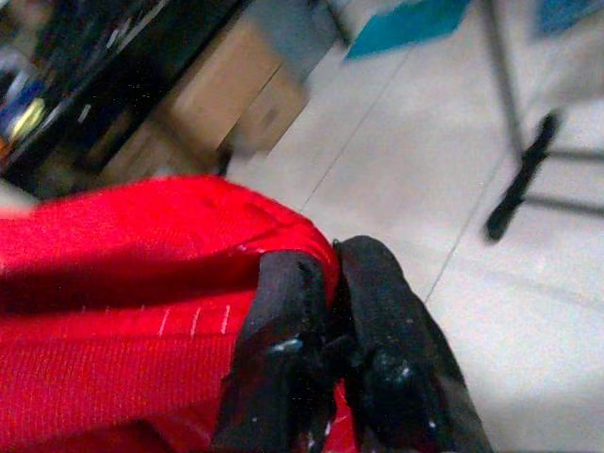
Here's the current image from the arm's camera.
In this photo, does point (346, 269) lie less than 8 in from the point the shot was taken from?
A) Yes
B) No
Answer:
A)
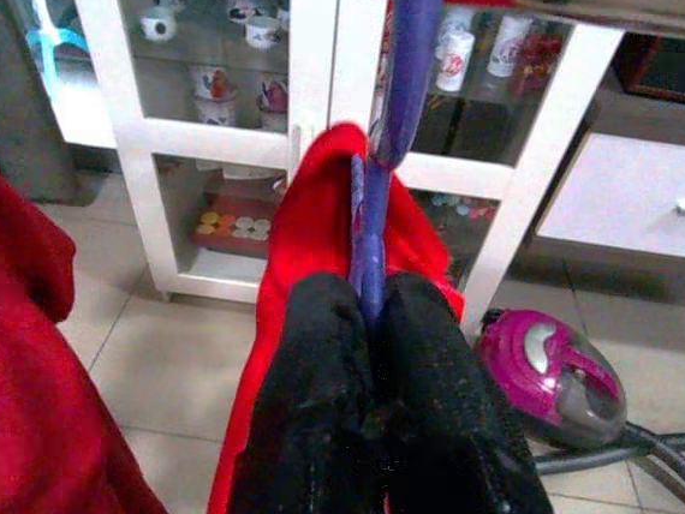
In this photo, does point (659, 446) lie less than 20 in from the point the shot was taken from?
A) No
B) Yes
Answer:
A)
